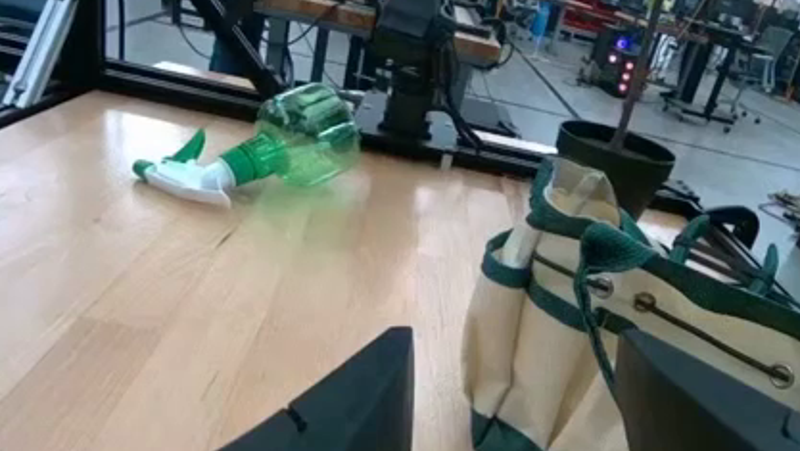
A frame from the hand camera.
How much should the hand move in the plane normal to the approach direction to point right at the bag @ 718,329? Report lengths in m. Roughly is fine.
right 0.09 metres and down 0.06 metres
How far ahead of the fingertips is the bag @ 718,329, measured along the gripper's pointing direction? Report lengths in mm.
~130 millimetres
